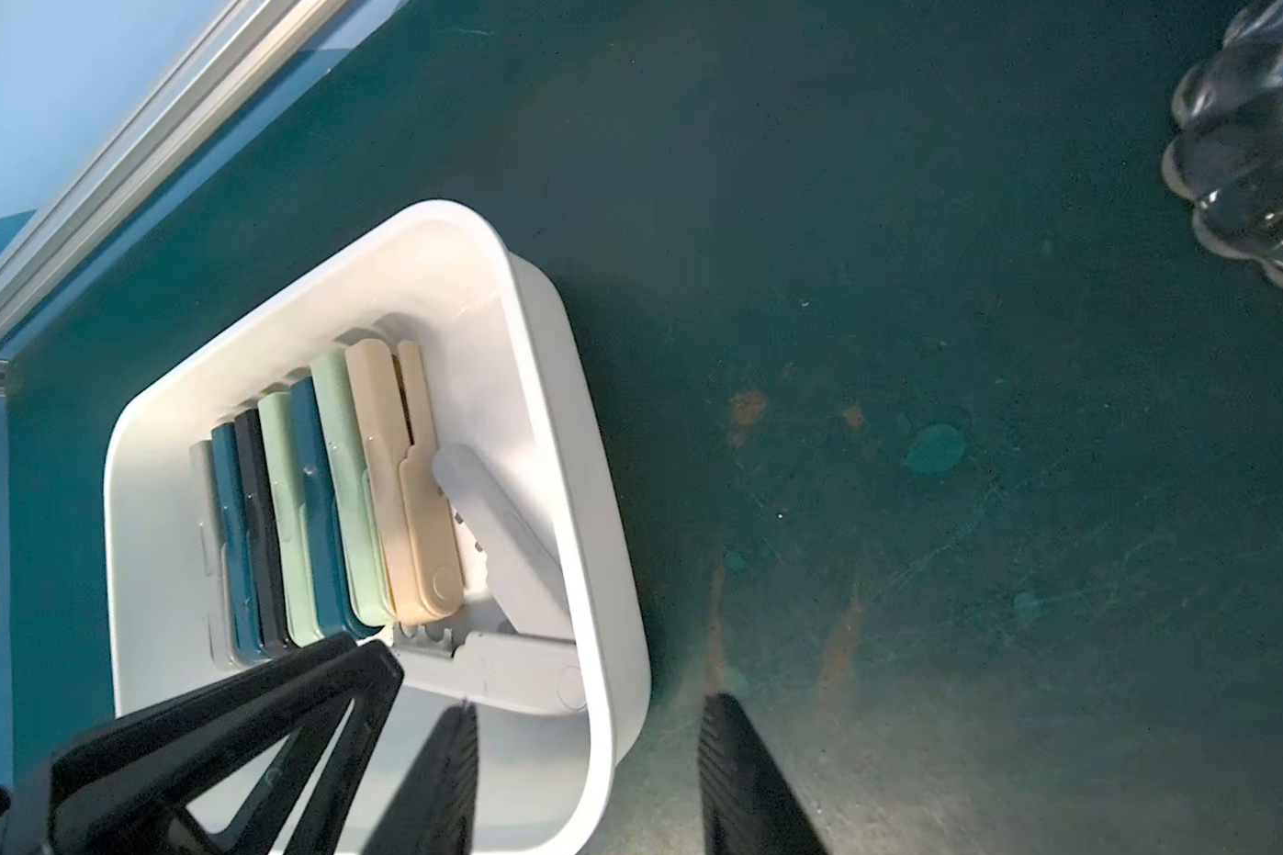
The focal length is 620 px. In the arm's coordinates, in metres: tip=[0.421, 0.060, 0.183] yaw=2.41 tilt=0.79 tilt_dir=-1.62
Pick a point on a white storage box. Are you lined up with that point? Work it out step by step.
White storage box: at (430, 282)
Going straight down, the gripper lands at: (812, 598)
Offset right in the picture ≈ -0.169 m
Offset up in the picture ≈ 0.134 m
Picture right, in the arm's axes = (cos(yaw), sin(yaw)) = (cos(2.41), sin(2.41)) = (-0.744, 0.668)
Picture up, in the arm's axes = (-sin(yaw), cos(yaw)) = (-0.668, -0.744)
Move = offset right · picture right + offset up · picture up = -0.169 · (-0.744, 0.668) + 0.134 · (-0.668, -0.744) = (0.036, -0.213) m
Target = tip + move = (0.421, 0.060) + (0.036, -0.213) = (0.457, -0.153) m
Length of the move = √(0.036² + (-0.213)²) = 0.216 m
Lined up (within 0.02 m)? 0.216 ≥ 0.02, so no
